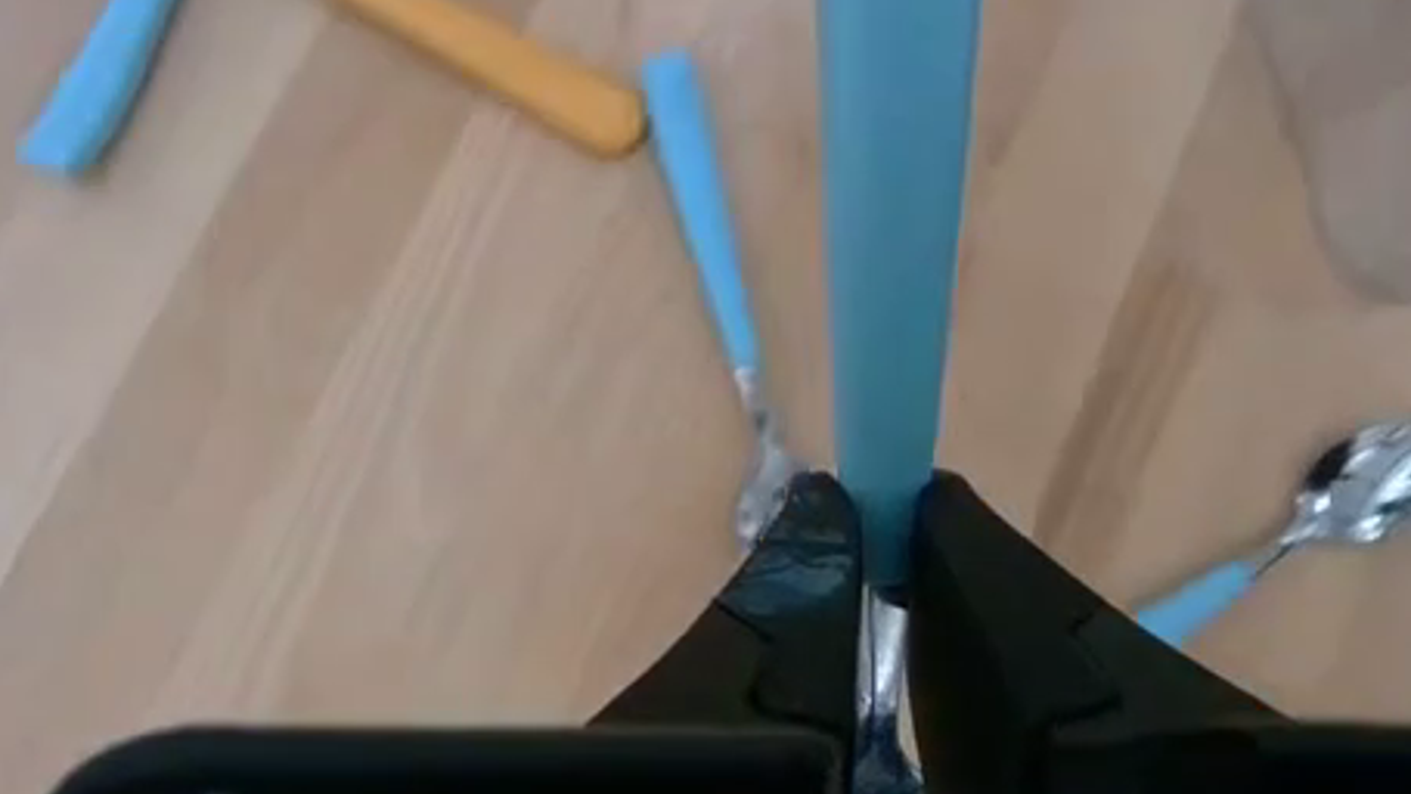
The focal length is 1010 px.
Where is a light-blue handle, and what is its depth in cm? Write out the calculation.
Pixel: (674, 88)
Endpoints: (665, 52), (734, 364)
Span in the image = sqrt((734 - 665)**2 + (364 - 52)**2) = 320 px
Actual span ~ 8.7 cm
Distance from the camera = focal length * actual span / span in the image = 1010 * 8.7 / 320 = 27.5 cm
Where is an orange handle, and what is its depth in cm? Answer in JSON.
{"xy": [544, 82], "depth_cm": 27.3}
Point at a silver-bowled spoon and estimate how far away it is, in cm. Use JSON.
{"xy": [1384, 472], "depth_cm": 27.5}
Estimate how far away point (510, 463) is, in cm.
26.3
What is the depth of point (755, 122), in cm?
28.3
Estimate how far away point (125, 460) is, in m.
0.25
